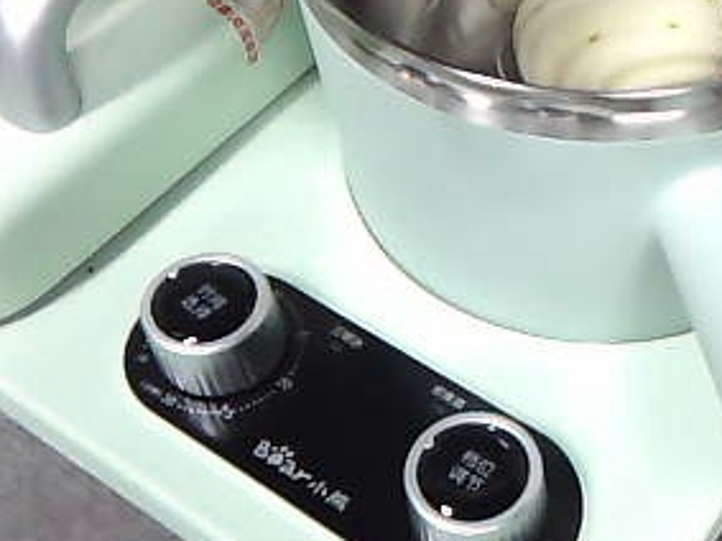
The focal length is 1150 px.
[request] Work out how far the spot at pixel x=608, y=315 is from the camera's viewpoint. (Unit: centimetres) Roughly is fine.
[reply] Approx. 29 centimetres
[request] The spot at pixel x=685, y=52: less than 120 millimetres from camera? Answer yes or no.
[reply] No
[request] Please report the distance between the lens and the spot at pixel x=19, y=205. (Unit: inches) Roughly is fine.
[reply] Approx. 12 inches
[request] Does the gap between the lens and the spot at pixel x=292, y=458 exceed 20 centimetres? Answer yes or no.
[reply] Yes
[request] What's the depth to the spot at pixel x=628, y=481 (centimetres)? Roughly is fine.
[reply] Approx. 28 centimetres
